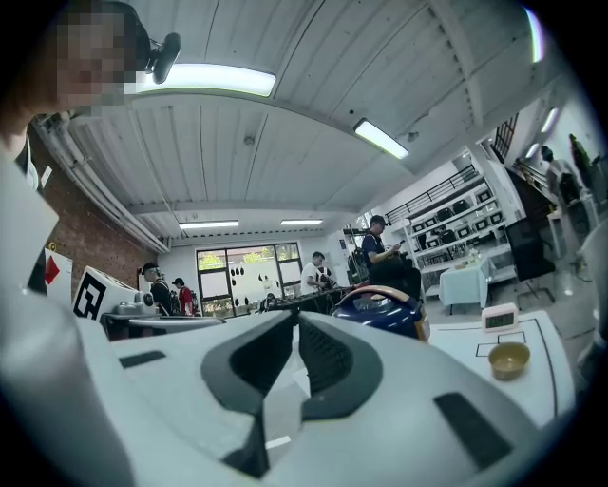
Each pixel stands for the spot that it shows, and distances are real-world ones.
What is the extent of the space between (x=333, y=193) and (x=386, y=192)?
1.450m

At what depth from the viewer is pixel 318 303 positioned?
1776 millimetres

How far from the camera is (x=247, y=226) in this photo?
3799mm

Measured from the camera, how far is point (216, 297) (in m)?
3.717

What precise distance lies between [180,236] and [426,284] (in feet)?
20.940

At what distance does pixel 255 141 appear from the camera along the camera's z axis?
1.506 m

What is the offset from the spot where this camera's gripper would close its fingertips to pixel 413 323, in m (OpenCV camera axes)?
(0.254, 0.121, 0.126)

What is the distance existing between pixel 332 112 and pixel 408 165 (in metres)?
2.147

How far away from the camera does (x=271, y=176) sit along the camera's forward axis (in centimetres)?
218.9

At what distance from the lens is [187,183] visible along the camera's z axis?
70.69 inches

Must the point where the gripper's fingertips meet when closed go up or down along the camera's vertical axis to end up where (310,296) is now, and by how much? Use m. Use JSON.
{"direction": "down", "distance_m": 0.663}

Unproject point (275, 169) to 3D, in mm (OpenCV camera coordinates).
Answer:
(-348, -1114, 2060)

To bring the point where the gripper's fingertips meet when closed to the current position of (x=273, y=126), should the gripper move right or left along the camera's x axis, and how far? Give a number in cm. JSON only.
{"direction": "left", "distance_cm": 27.2}

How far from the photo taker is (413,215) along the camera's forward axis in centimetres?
250.4

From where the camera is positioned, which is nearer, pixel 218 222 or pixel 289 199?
pixel 218 222

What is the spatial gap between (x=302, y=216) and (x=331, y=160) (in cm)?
190.1

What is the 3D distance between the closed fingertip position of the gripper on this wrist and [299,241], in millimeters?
4910

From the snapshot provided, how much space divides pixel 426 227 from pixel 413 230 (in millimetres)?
270

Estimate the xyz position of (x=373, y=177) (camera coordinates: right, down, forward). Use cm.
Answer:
(157.9, -134.3, 262.7)

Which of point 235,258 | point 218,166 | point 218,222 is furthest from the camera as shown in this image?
point 235,258

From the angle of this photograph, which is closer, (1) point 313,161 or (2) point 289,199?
(1) point 313,161

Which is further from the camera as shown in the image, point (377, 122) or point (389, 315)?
point (377, 122)

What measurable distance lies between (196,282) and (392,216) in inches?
349.77

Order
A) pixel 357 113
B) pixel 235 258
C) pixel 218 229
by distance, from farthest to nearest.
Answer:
pixel 235 258 > pixel 218 229 > pixel 357 113

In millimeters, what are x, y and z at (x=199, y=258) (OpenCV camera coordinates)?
(-2866, 473, 3737)

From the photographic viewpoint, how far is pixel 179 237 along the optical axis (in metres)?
3.309

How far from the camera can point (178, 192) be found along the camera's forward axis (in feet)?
6.210
